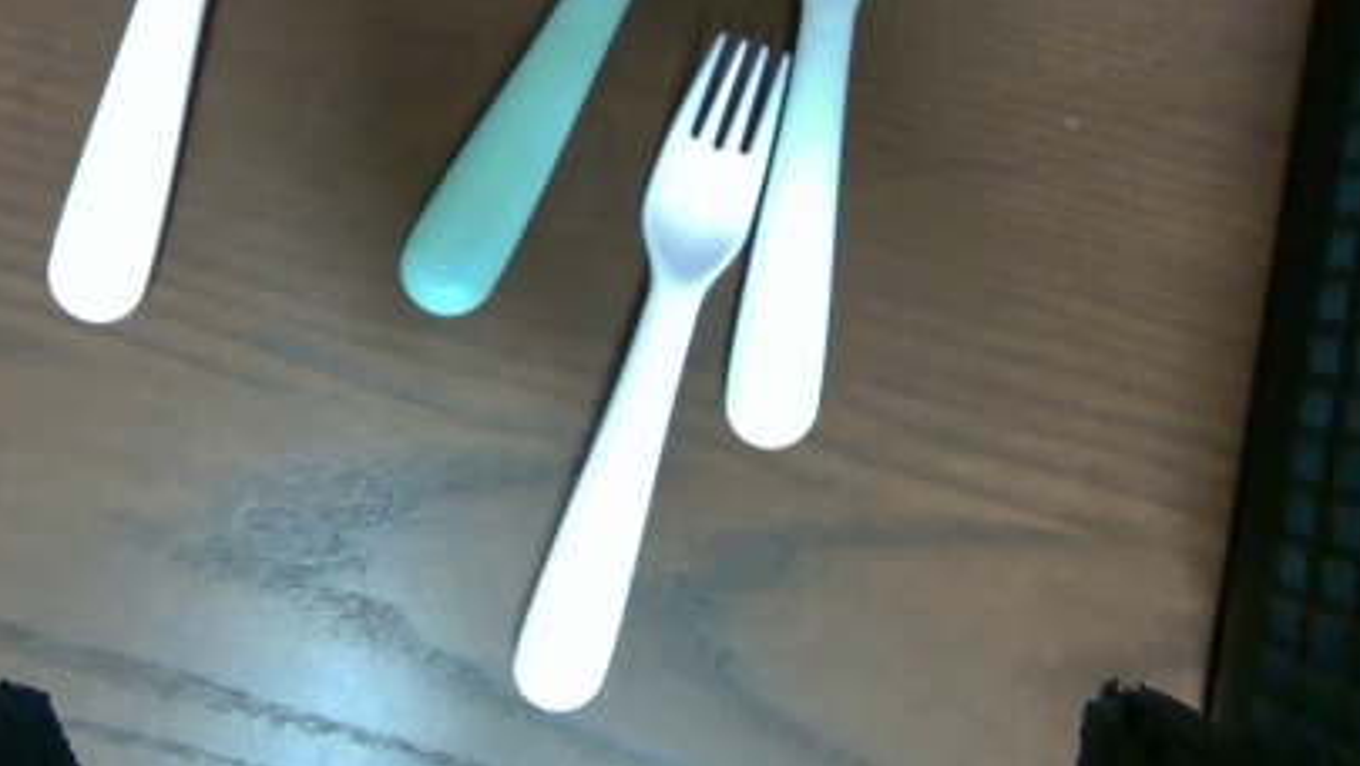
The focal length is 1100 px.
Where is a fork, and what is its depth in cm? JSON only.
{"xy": [706, 179], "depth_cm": 25.3}
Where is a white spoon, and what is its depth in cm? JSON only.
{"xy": [109, 257], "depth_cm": 24.9}
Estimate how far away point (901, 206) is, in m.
0.262
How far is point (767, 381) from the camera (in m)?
0.257
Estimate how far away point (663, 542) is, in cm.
26.2
